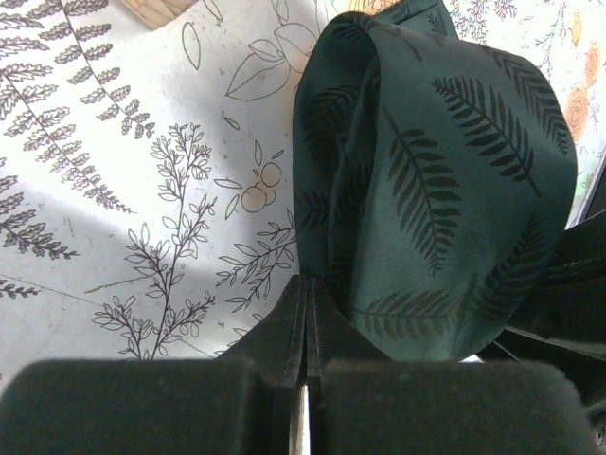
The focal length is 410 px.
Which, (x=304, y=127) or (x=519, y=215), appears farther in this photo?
(x=304, y=127)

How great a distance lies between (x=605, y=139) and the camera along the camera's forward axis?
319 mm

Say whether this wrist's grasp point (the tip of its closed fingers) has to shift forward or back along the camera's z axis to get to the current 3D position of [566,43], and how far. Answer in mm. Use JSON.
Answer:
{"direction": "forward", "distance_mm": 106}

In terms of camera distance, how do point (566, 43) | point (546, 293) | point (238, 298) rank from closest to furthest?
1. point (546, 293)
2. point (238, 298)
3. point (566, 43)

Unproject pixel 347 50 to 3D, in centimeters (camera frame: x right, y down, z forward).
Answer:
(1.3, -5.2, 11.9)

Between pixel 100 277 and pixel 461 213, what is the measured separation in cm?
9.9

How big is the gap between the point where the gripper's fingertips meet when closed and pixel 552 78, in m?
0.217

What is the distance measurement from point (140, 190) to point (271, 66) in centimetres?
5.8

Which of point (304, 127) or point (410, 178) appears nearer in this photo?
point (410, 178)

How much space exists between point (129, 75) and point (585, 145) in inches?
12.58

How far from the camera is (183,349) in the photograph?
0.427 feet

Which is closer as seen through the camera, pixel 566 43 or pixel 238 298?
pixel 238 298

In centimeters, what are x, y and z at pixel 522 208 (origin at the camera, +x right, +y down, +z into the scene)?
(6.0, -0.5, 10.8)

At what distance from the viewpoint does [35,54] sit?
97 millimetres

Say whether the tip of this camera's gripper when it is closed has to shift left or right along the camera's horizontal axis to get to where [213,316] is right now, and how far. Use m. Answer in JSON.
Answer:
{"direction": "left", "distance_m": 0.032}

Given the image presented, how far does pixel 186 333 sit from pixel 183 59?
83 mm

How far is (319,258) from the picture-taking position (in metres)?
0.139

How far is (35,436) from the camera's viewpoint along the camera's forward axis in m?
0.030

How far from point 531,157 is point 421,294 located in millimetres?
47

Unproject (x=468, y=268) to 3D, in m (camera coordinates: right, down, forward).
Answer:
(0.046, 0.012, 0.112)

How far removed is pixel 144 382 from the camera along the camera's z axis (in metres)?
0.033

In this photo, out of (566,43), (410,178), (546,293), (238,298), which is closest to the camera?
(410,178)

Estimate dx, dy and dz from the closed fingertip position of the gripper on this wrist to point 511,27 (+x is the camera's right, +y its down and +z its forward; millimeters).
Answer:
(110, -128, 65)

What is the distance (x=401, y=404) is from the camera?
3.1 centimetres

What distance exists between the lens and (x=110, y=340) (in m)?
0.117

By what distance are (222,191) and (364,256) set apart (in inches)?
2.08

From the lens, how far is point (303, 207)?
5.44 inches
